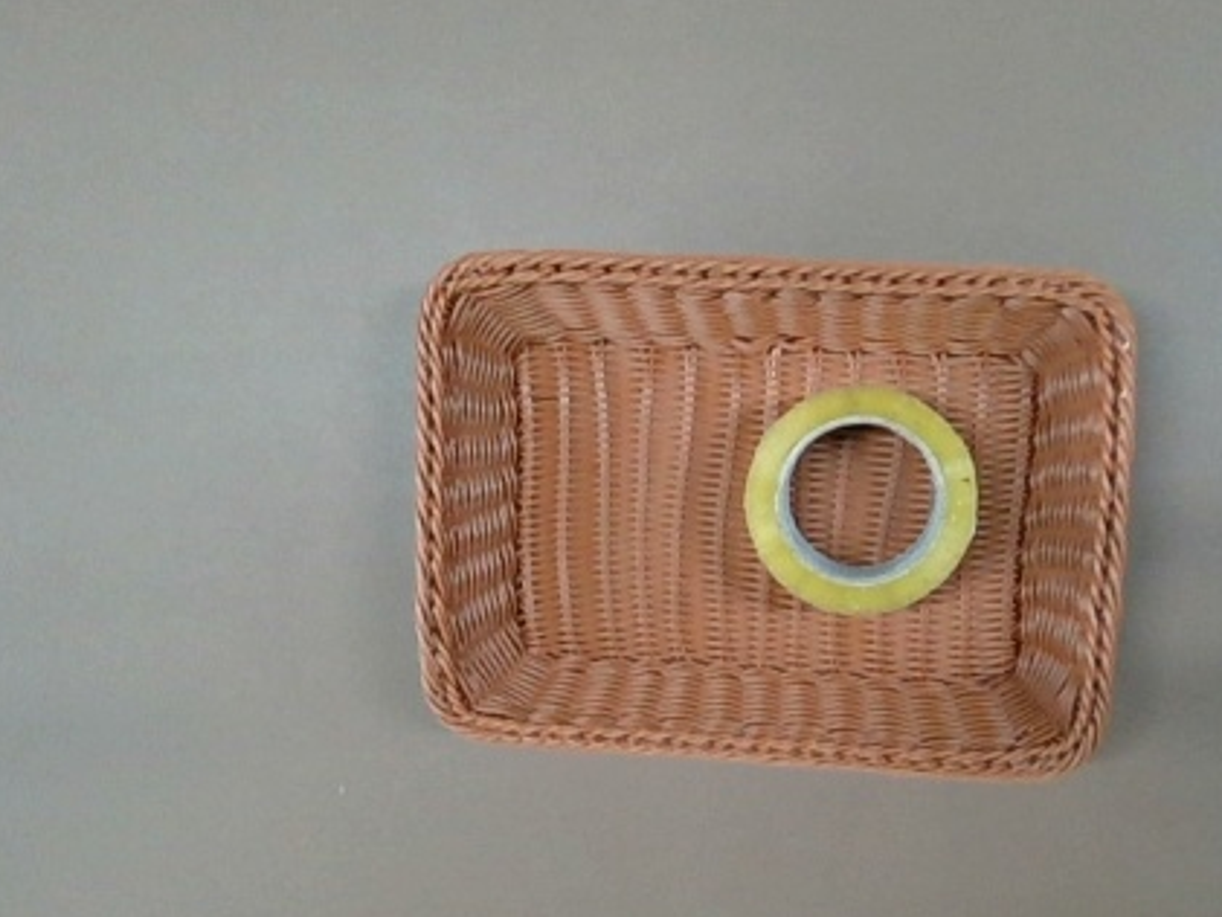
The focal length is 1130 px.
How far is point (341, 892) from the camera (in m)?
0.654
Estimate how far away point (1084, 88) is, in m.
0.562
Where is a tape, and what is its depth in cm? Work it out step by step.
Pixel: (831, 587)
Edge pixels: (747, 500), (976, 500)
Span in the image = 976 - 747 = 229 px
Real span ≈ 11.2 cm
Depth = focal length × real span / span in the image = 1130 × 11.2 / 229 = 55.3 cm
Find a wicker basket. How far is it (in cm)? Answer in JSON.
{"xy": [599, 605], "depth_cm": 62.0}
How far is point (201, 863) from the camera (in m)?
0.660
